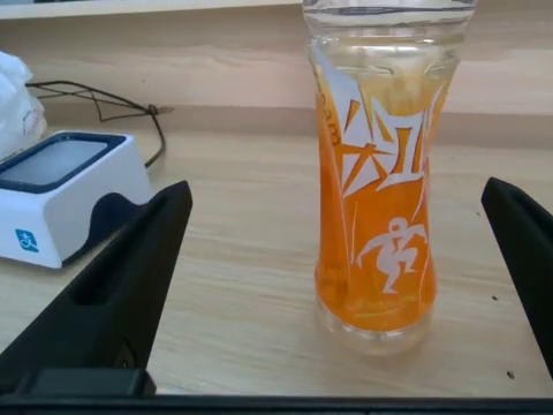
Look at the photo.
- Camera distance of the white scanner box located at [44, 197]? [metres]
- around 0.277 m
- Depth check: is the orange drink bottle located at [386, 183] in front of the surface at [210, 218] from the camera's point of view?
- yes
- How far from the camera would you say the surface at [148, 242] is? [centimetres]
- around 9.5 cm
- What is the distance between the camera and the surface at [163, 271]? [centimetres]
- around 9.9 cm
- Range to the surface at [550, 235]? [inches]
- around 3.4 in
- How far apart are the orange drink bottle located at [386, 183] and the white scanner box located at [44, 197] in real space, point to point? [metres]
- around 0.241 m
